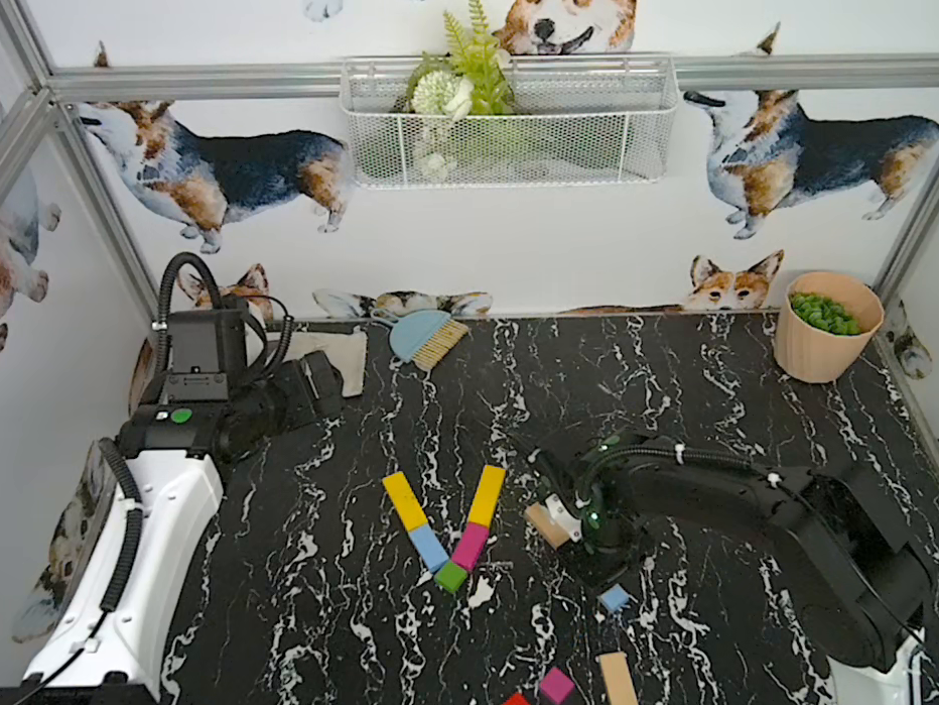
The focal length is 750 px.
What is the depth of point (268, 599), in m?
0.935
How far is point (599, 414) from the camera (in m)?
1.122
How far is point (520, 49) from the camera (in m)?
0.945
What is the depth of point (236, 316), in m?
0.652
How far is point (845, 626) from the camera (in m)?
0.525
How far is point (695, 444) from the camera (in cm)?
108.6
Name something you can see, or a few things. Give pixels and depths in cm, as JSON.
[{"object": "short yellow block", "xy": [409, 508], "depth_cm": 100.4}, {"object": "long yellow block", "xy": [492, 479], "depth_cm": 104.2}, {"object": "magenta rectangular block", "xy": [472, 543], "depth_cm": 98.5}, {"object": "beige work glove", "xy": [347, 351], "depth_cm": 120.7}, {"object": "small magenta block", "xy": [559, 687], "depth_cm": 85.9}, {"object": "pink pot with greens", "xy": [826, 319], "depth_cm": 108.4}]
